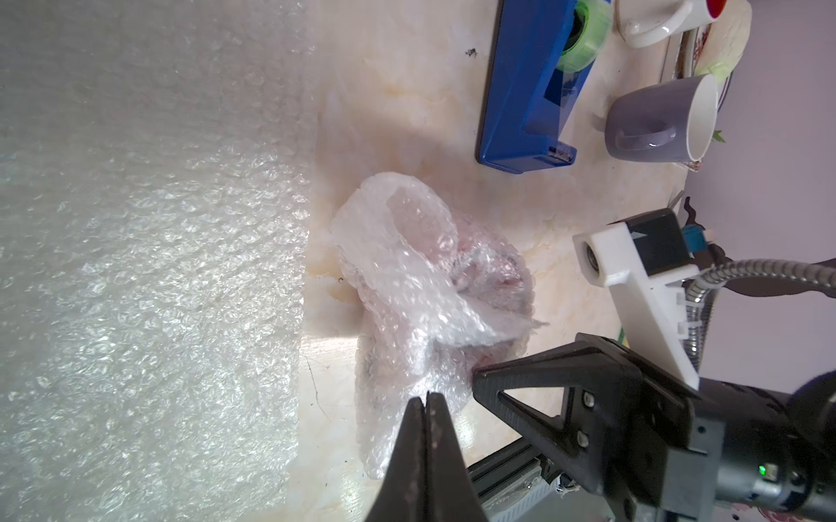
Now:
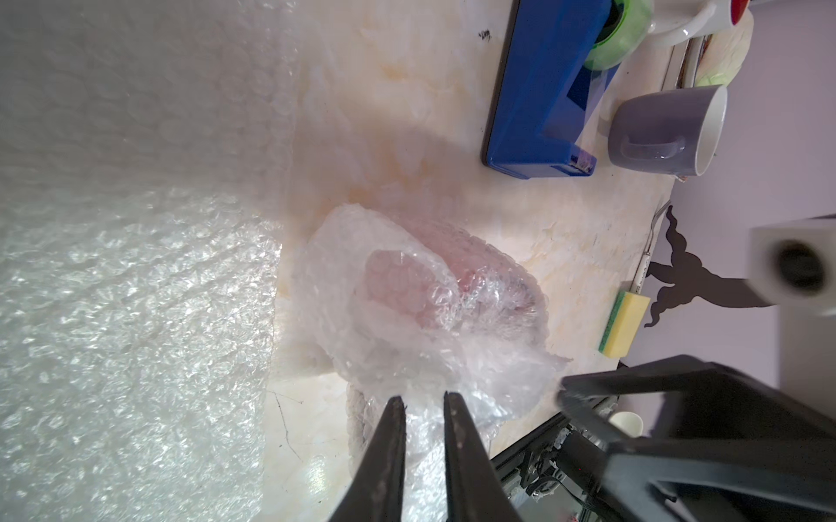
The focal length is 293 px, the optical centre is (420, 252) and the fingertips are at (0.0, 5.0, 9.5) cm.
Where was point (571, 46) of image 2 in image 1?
[542, 54]
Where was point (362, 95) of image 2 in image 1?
[368, 111]
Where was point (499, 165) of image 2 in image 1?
[492, 162]
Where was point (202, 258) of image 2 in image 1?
[251, 240]
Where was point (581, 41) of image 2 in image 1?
[551, 50]
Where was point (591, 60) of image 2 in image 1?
[562, 64]
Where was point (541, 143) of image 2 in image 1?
[523, 138]
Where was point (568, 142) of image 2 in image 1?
[545, 136]
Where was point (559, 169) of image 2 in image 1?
[542, 160]
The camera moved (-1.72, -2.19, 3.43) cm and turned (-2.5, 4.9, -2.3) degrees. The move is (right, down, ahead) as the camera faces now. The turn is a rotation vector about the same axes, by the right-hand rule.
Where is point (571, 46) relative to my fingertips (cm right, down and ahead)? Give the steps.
In image 1: (542, 54)
Lens distortion: small
With the camera's turn undone = (542, 54) rotated by (2.5, -4.9, 2.3) degrees = (525, 46)
Parallax in x = 525 - 571 = -46 px
Pixels from centre = 525 - 420 = 105 px
Depth = (focal length × move right - pixels from centre × move ahead) / parallax = (293 × (-1.72) - 105 × 3.43) / (-46) = (-503.96 - 360.15) / (-46) = -864.11 / (-46) = 18.8 cm
Right of the camera ≈ 9.7 cm
Down from the camera ≈ -12.5 cm
Offset = (right, down, depth) - fingertips = (9.7, -12.5, 18.8) - (0.0, 5.0, 9.5) = (9.7, -17.5, 9.3) cm
Between the fingers? no
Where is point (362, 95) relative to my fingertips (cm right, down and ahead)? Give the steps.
In image 1: (368, 111)
Lens distortion: small
With the camera's turn undone = (368, 111) rotated by (2.5, -4.9, 2.3) degrees = (346, 89)
Parallax in x = 346 - 362 = -16 px
Pixels from centre = 346 - 420 = -74 px
Depth = (focal length × move right - pixels from centre × move ahead) / parallax = (293 × (-1.72) - (-74) × 3.43) / (-16) = (-503.96 - (-253.82)) / (-16) = -250.14 / (-16) = 15.6 cm
Right of the camera ≈ -3.1 cm
Down from the camera ≈ -7.9 cm
Offset = (right, down, depth) - fingertips = (-3.1, -7.9, 15.6) - (0.0, 5.0, 9.5) = (-3.1, -12.9, 6.1) cm
Between the fingers? no
